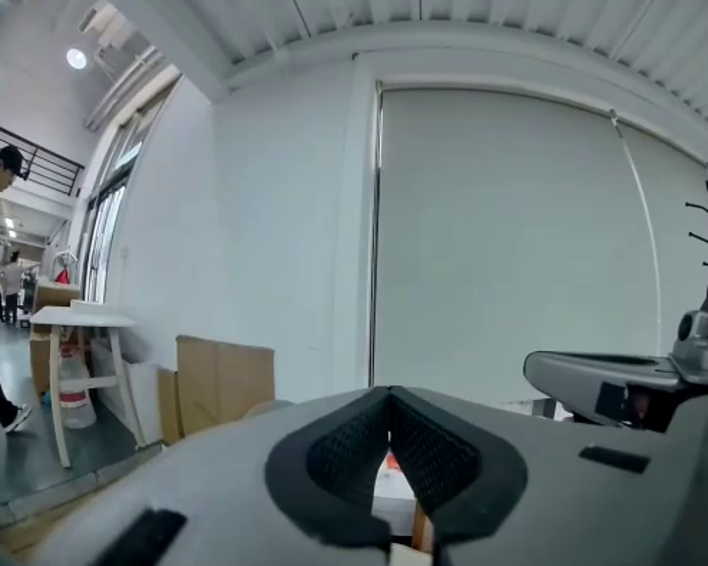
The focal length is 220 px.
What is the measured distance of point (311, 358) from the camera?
2.771 feet

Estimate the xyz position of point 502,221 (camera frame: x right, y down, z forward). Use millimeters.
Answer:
(710, -305, 881)

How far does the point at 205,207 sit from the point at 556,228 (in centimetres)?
190.4

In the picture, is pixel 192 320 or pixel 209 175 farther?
pixel 209 175

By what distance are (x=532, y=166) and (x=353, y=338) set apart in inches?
50.19

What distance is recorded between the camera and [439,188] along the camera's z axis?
3.208 ft

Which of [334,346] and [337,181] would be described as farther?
[337,181]

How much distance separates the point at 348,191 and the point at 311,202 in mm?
178

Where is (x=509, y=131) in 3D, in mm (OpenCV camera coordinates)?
(866, -893, 901)

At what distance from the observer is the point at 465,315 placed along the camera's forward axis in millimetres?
888

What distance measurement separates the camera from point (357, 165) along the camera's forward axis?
2.846 feet

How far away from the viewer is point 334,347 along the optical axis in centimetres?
79.4

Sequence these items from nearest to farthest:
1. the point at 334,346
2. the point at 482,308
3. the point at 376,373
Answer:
the point at 334,346
the point at 482,308
the point at 376,373

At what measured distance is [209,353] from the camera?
3.097ft

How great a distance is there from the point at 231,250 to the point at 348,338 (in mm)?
727

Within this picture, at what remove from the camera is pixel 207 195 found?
3.697 feet

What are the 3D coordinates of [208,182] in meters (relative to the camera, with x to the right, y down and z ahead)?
(-0.888, -0.595, 1.142)

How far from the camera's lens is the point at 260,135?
1.082 m

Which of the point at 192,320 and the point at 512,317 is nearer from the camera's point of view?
the point at 512,317

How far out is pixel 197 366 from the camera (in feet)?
3.124

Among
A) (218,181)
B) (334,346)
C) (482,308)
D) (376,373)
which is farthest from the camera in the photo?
(218,181)

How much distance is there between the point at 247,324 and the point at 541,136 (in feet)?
6.184

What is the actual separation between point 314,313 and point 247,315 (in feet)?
1.112
